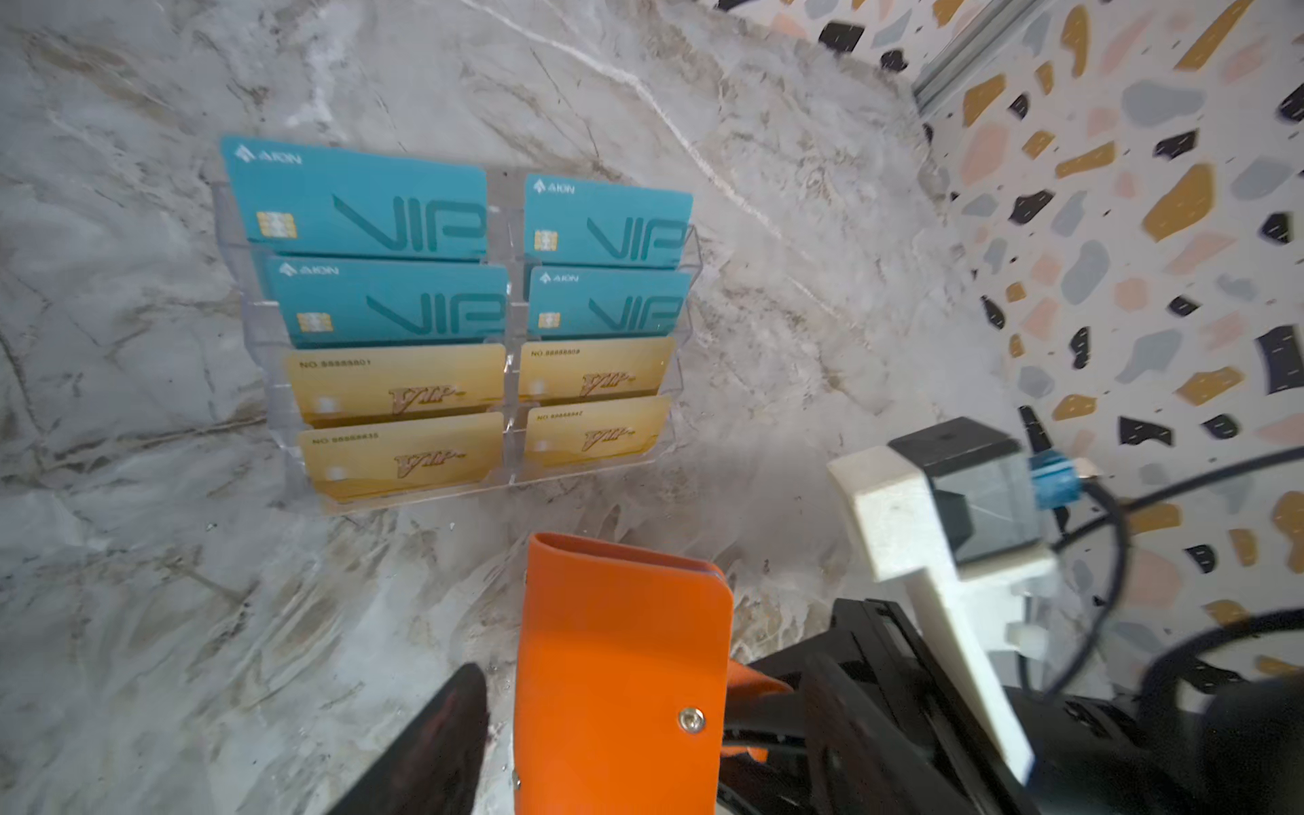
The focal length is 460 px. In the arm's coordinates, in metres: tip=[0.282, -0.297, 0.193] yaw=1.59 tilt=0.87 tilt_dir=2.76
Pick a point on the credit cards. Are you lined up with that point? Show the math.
Credit cards: at (395, 318)
Where the gripper would land if lowered vertically: (577, 664)
Error right in the image ≈ -0.066 m
Error up in the image ≈ 0.123 m
Image right, in the arm's axes = (cos(yaw), sin(yaw)) = (cos(1.59), sin(1.59)) = (-0.019, 1.000)
Image up, in the arm's axes = (-sin(yaw), cos(yaw)) = (-1.000, -0.019)
Move = error right × image right + error up × image up = -0.066 × (-0.019, 1.000) + 0.123 × (-1.000, -0.019) = (-0.122, -0.068) m
New position = tip + move = (0.282, -0.297) + (-0.122, -0.068) = (0.160, -0.365) m
Distance to move = √((-0.122)² + (-0.068)²) = 0.140 m
Lined up (within 0.02 m)? 0.140 ≥ 0.02, so no
